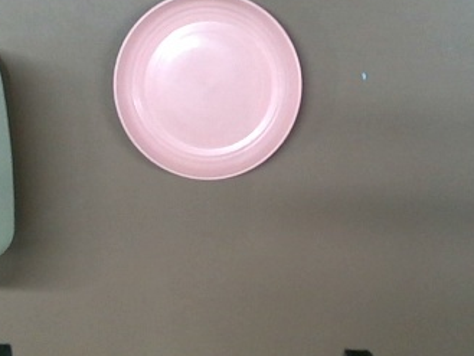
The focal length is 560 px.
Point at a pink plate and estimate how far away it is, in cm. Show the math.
Pixel: (206, 79)
Edges: (114, 85), (300, 85)
Size in the image = 300 − 114 = 186 px
Actual size ≈ 19.9 cm
Distance = focal length × actual size ÷ size in the image = 560 × 19.9 ÷ 186 = 59.9 cm
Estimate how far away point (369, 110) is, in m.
0.610
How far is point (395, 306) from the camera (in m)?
0.660
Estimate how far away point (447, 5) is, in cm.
58.2
